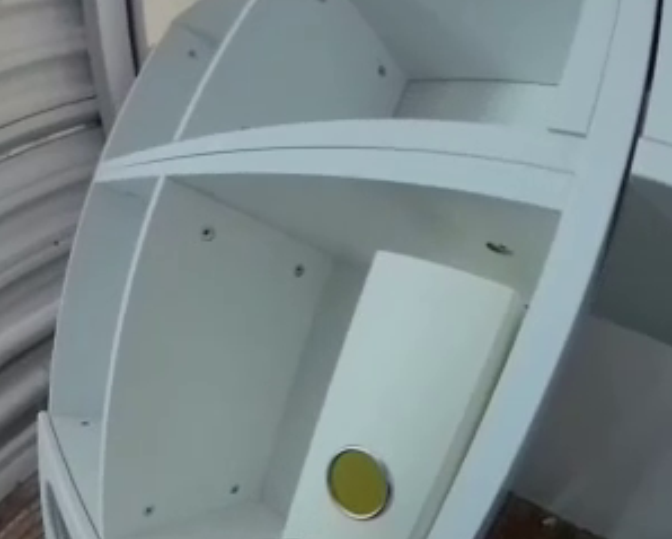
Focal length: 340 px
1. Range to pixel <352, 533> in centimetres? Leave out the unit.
10.1
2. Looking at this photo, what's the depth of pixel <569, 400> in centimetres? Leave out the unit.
49.5
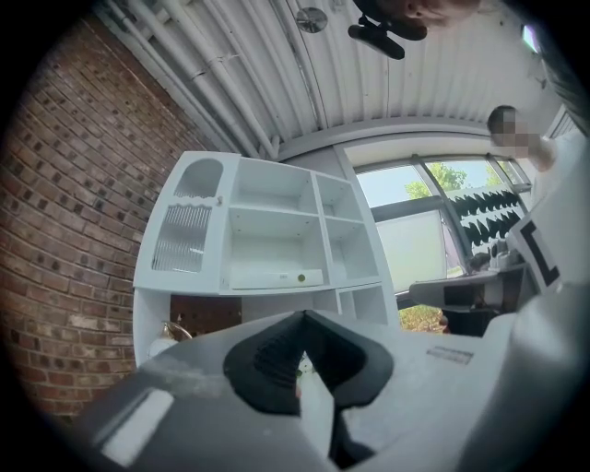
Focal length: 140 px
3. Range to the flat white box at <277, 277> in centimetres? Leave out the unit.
43.5
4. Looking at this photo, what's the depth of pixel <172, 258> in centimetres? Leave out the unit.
34.2
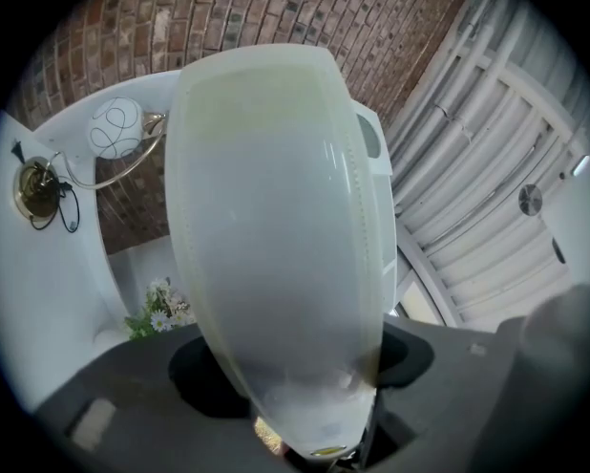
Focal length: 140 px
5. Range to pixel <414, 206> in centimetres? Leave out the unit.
115.8
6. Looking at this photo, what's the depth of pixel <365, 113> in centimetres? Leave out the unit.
41.1
